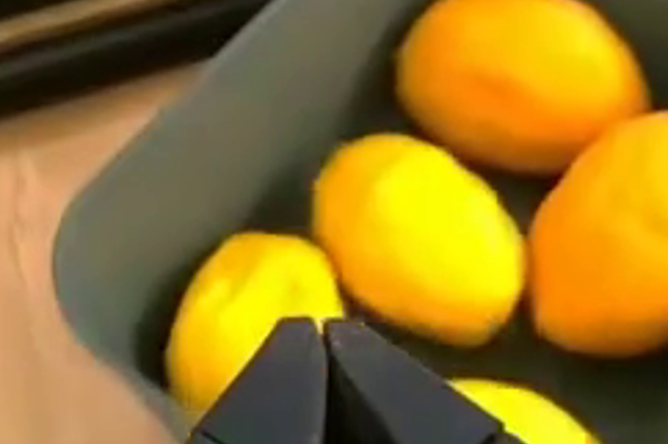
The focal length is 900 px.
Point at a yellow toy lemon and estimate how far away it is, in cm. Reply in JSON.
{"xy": [412, 227], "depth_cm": 23.3}
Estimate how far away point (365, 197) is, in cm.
24.1
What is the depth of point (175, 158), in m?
0.226
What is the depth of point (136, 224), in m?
0.220
